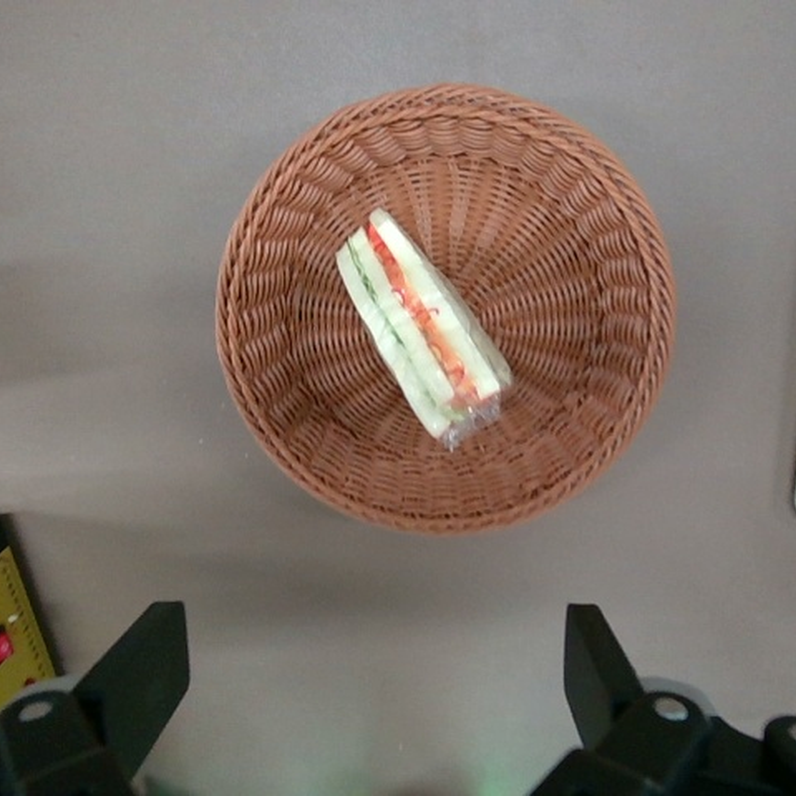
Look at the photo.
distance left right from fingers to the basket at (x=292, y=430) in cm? I'd say 8.2 centimeters left.
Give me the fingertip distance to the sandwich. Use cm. approx 22.5 centimeters
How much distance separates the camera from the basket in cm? That's 45.1 centimeters.
